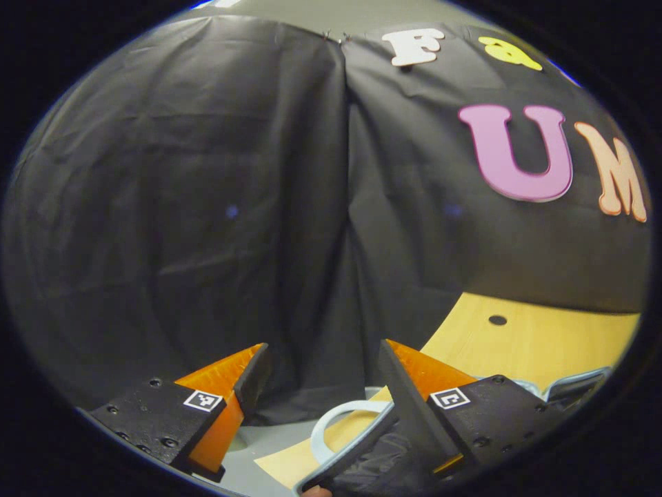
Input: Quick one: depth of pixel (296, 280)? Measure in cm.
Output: 60.6cm
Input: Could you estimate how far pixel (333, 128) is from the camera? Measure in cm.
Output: 59.6cm
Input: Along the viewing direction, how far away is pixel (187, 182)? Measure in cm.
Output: 38.1cm
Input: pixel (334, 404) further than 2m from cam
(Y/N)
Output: N
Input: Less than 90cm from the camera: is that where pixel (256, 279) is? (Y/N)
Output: Y
